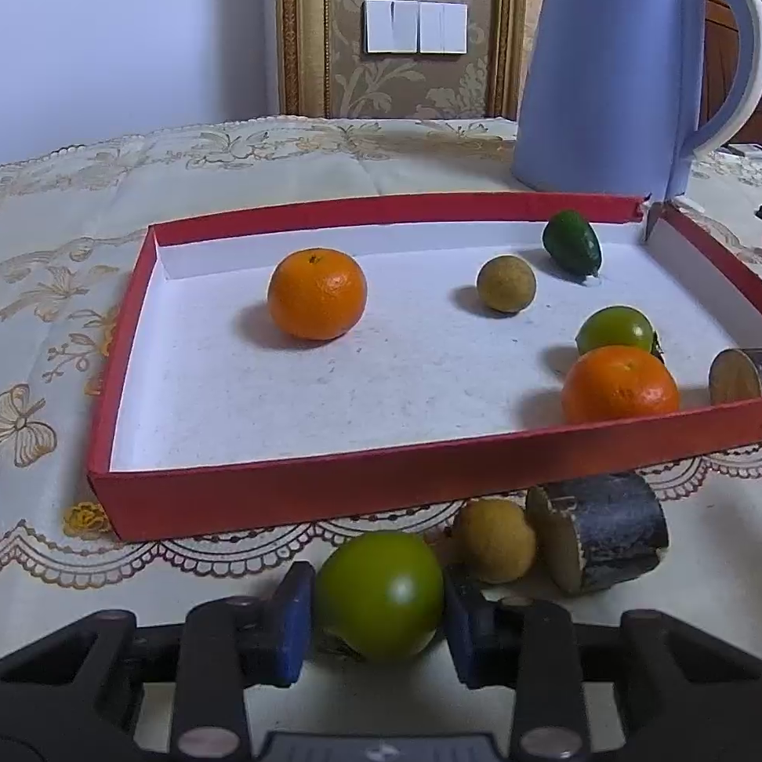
**Question:** Suppose the robot picks up the small brown round fruit at (506, 284), then the green tomato at (380, 593). Which way does its hand move between the picks, left or right?
**Answer:** left

**Question:** Trimming the picture strip by strip from its bottom, does the yellow-brown fruit at (494, 539) survive longer than the small brown round fruit at (506, 284)?
**Answer:** no

**Question:** Which horizontal direction in the camera image points from the small brown round fruit at (506, 284) toward the green tomato at (380, 593): right or left?
**Answer:** left

**Question:** If this image were a map with north pointing up, which of the yellow-brown fruit at (494, 539) or the small brown round fruit at (506, 284) would lie further north?
**Answer:** the small brown round fruit

